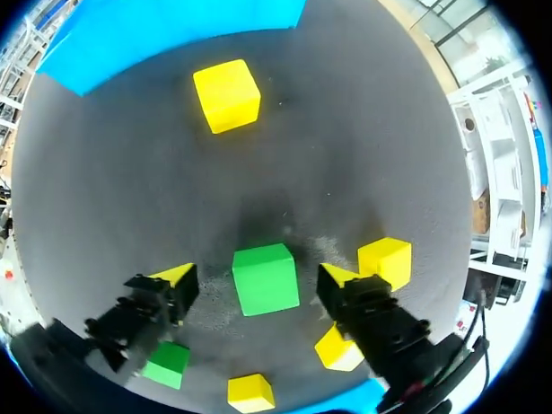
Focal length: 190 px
Which one is more distant from the lens: point 163,251 or point 249,277? Reply in plain English.
Of point 163,251 and point 249,277, the one sitting further away is point 163,251.
Which one is more distant from the lens: point 110,177 or point 390,66? Reply in plain English.
Of point 110,177 and point 390,66, the one sitting further away is point 390,66.
Tell me how far into the scene the dark matte table at pixel 348,125 sits, measured from the camera. Reply in plain English.
The photo places the dark matte table at pixel 348,125 at a depth of 11.6 centimeters.
Could you tell me how far apart the dark matte table at pixel 348,125 and point 163,251 really are? Reply in plain English.
The direct distance between the dark matte table at pixel 348,125 and point 163,251 works out to 14.9 centimeters.
Under 7 centimeters from the camera, point 188,46? Write 1 for yes and 0 for no.
0
